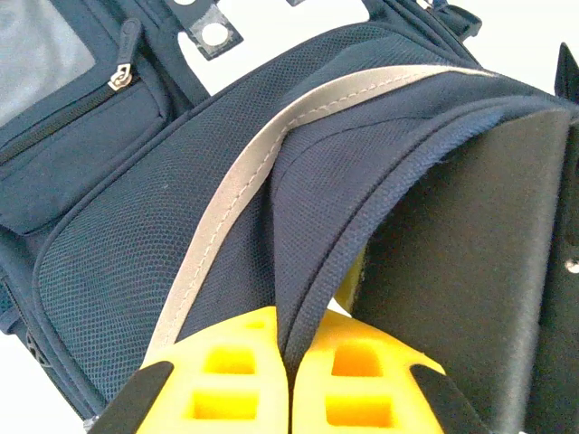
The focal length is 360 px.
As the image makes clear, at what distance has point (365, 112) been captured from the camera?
10.4cm

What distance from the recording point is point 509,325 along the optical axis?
63 mm

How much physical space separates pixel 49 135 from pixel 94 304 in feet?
0.433

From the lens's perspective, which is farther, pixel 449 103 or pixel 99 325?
pixel 99 325

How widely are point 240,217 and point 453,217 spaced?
66mm

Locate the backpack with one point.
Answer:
[128, 236]

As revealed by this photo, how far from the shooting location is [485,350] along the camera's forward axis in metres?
0.065

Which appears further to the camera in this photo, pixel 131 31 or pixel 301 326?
pixel 131 31

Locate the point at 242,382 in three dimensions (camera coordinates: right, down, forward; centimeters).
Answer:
(-0.7, 2.7, 5.9)

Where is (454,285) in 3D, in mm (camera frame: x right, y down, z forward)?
(34, 14, 71)

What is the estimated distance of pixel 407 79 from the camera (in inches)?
4.22

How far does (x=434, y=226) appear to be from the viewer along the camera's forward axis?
0.078 metres

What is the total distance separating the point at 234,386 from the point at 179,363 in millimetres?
12

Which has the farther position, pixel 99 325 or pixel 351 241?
pixel 99 325

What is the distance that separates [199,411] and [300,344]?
22 mm

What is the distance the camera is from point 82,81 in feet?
0.754

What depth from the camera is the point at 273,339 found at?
0.072 meters

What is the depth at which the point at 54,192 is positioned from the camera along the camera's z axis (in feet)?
0.684
